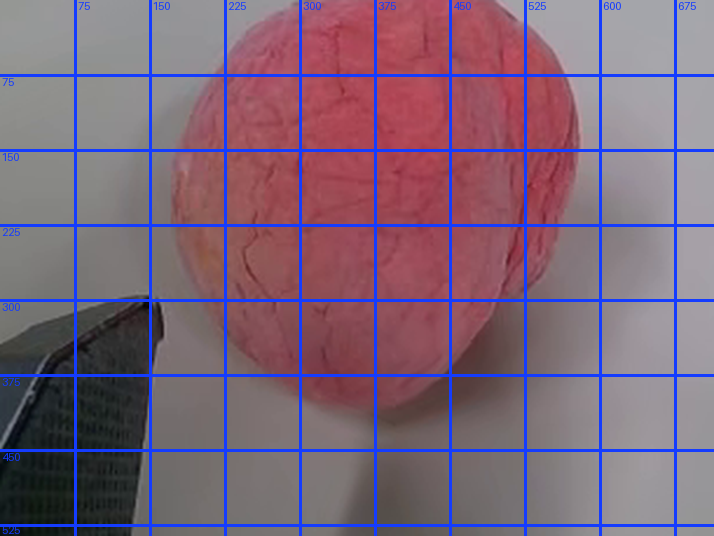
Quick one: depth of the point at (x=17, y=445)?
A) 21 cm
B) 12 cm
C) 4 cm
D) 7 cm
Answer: D
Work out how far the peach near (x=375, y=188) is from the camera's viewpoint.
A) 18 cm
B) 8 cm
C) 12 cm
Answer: C
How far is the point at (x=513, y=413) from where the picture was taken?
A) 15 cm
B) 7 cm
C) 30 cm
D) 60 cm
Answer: A
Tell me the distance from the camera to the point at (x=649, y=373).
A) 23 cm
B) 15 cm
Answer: B
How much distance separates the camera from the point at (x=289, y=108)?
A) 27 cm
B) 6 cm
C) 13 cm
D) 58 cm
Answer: C
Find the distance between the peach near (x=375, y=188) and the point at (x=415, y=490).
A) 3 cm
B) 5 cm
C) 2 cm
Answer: B
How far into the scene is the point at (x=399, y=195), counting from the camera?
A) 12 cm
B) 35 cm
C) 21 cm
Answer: A
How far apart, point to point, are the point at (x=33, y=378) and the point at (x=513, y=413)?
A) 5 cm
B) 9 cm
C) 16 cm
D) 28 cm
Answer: B
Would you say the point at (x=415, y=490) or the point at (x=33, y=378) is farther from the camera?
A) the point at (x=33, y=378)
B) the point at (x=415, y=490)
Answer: B
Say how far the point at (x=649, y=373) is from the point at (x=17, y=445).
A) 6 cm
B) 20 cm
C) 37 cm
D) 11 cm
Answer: D
